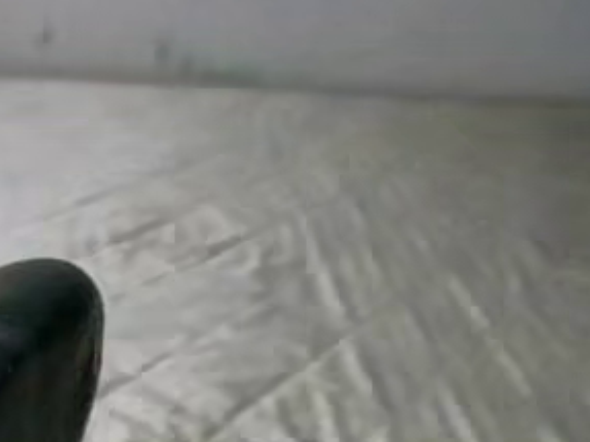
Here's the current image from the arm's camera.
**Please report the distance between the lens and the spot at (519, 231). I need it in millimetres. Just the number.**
1056

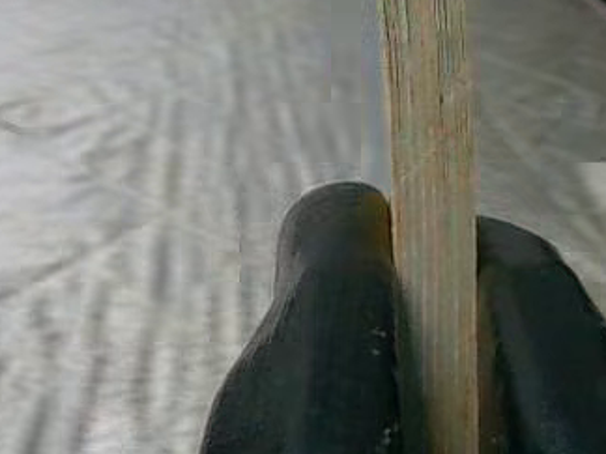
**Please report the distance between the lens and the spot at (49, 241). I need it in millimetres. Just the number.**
698

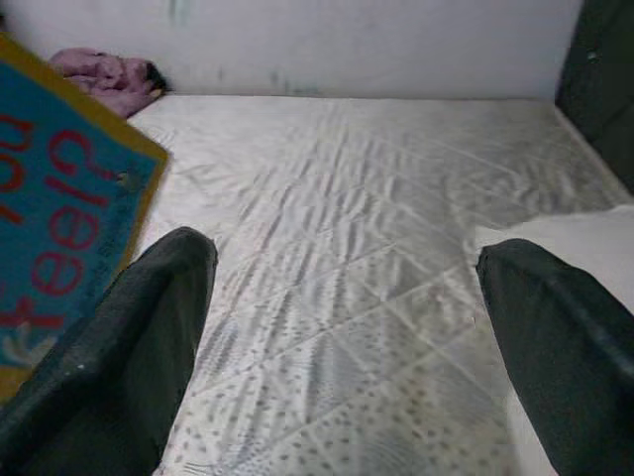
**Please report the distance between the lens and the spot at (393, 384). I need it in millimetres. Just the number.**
485

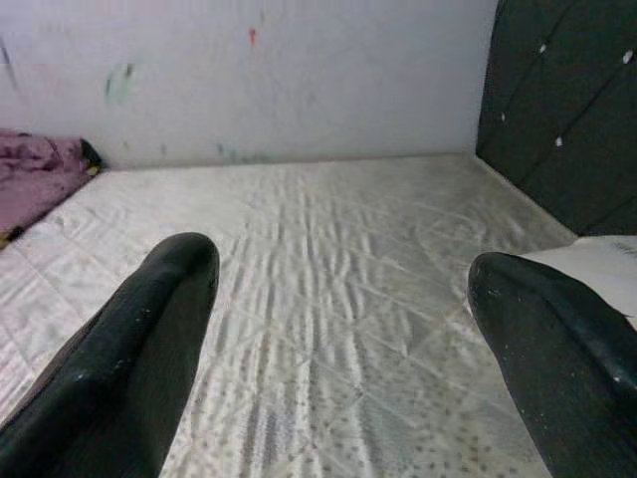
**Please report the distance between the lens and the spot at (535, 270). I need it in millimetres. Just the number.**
84

